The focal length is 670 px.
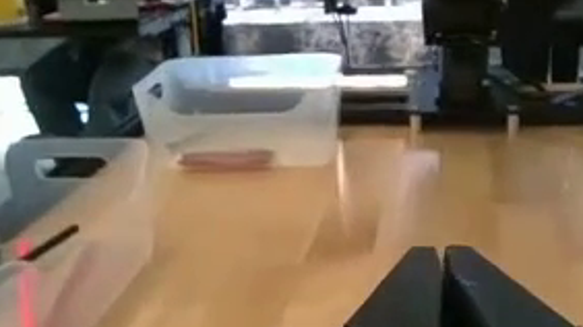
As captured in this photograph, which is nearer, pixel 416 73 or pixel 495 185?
pixel 495 185

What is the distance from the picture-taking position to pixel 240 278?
0.481 metres

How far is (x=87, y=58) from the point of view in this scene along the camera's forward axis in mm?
2824

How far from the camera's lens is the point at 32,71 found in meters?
2.894

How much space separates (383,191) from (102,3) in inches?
76.31

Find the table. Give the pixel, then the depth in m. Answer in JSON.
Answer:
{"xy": [542, 228], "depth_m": 0.507}

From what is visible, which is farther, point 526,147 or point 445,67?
point 445,67

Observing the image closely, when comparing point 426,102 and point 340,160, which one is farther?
point 426,102

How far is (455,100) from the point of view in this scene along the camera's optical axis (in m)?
0.741

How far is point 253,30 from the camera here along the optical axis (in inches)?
126.60

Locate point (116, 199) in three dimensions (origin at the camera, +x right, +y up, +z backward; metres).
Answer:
(-0.121, -0.026, -0.496)

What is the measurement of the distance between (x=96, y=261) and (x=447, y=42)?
438 millimetres

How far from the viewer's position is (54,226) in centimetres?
56.5

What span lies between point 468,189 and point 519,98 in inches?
8.50

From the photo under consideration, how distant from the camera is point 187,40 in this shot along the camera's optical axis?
2777mm

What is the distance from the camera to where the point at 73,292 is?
414 millimetres

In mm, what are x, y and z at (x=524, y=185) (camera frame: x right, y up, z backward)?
(212, -20, -587)

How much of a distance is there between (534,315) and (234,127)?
1.998ft
